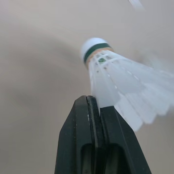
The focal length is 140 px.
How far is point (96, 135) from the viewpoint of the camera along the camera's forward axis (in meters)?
0.061

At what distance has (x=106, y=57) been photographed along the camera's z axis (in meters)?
0.116

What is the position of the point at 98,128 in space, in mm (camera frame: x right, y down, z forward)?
(5, 18, 63)

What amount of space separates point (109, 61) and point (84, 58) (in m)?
0.025

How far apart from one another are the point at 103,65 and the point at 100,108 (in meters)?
0.050

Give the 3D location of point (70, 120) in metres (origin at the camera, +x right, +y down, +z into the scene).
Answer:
(-0.008, 0.016, 0.068)

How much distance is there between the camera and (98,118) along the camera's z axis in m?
0.067

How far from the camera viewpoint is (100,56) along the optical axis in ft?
0.382

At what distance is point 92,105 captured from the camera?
0.074 metres

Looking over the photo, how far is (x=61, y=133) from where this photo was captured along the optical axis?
0.063 m

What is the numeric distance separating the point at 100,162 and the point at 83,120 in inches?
0.74

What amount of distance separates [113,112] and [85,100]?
0.054 feet

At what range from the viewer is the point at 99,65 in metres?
0.111

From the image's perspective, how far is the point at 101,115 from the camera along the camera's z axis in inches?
2.66
